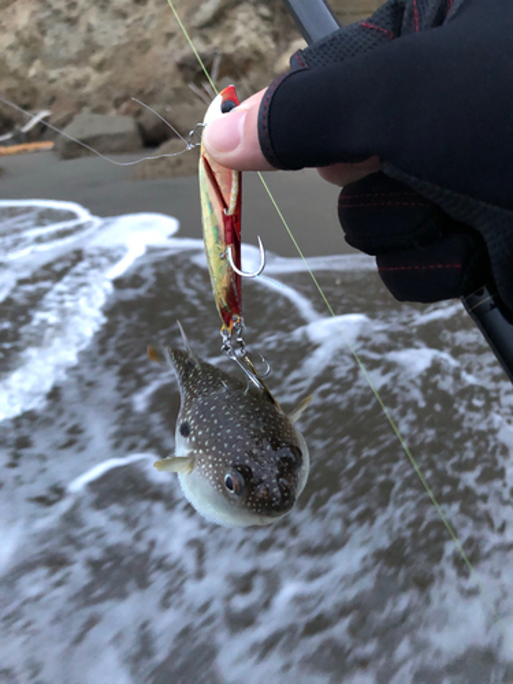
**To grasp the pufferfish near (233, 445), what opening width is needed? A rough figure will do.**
Looks like 2 inches.

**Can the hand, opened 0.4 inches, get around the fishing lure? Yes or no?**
no

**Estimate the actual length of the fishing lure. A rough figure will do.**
It's about 4 inches long.

